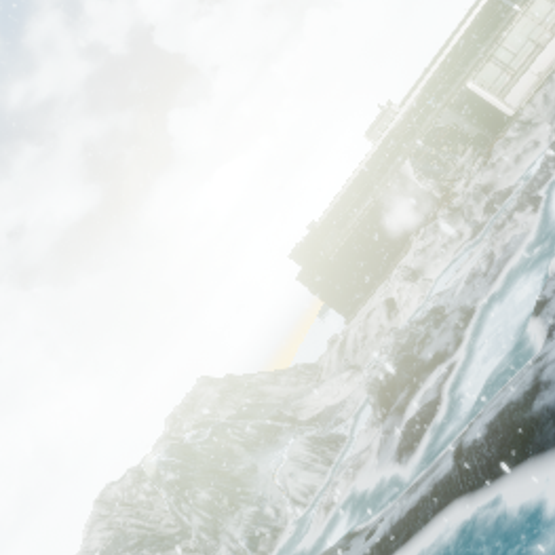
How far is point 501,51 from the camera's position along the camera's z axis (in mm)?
31543

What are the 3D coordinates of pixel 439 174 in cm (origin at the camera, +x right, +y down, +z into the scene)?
(1022, -680, 4288)

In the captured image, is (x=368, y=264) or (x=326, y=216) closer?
(x=368, y=264)

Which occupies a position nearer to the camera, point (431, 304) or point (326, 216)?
point (431, 304)

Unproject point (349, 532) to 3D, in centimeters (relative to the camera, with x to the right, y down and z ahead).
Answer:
(176, 629, 1817)

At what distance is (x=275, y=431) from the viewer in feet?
98.4

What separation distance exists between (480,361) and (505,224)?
6783 millimetres

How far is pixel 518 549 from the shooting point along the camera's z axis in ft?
37.5

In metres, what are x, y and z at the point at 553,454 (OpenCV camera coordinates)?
(4.45, 2.77, 11.70)

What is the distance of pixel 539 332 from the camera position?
1567 centimetres

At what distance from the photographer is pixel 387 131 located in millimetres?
37444

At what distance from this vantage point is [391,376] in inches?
870

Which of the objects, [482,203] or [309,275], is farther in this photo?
[309,275]

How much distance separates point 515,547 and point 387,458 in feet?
26.1

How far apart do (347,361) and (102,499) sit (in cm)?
1314

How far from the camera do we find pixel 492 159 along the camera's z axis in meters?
30.6

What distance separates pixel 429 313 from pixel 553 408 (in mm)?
12431

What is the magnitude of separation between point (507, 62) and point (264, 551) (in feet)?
77.8

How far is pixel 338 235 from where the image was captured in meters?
37.8

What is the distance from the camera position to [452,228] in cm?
3077

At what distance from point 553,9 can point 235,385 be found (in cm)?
2383

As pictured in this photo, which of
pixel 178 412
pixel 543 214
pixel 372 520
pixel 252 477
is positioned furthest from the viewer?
pixel 178 412

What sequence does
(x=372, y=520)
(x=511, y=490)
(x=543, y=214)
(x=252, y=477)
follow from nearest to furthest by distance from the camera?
(x=511, y=490) < (x=372, y=520) < (x=543, y=214) < (x=252, y=477)
